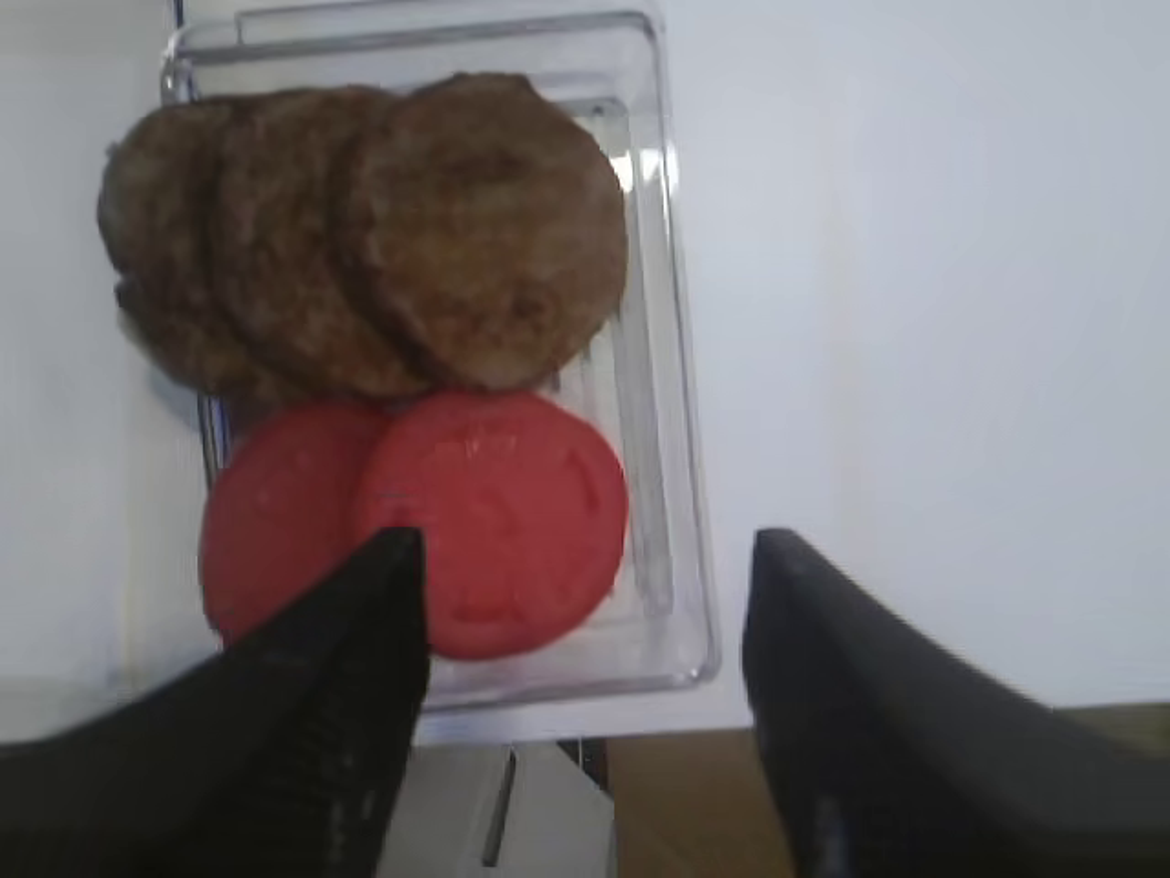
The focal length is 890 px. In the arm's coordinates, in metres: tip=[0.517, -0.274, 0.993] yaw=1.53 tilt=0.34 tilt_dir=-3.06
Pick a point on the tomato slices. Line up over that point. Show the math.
Tomato slices: at (490, 516)
Spot straight below the gripper: (604, 472)
Gap right in the picture ~ -0.033 m
Gap up in the picture ~ -0.011 m
Picture right, in the arm's axes = (cos(yaw), sin(yaw)) = (cos(1.53), sin(1.53)) = (0.041, 0.999)
Picture up, in the arm's axes = (-sin(yaw), cos(yaw)) = (-0.999, 0.041)
Move = gap right * picture right + gap up * picture up = -0.033 * (0.041, 0.999) + (-0.011) * (-0.999, 0.041) = (0.010, -0.033) m
New position = tip + move = (0.517, -0.274) + (0.010, -0.033) = (0.527, -0.307) m
Length of the move = sqrt(0.010**2 + (-0.033)**2) = 0.034 m
Lined up before moving (within 0.02 m)? 0.034 >= 0.02, so no
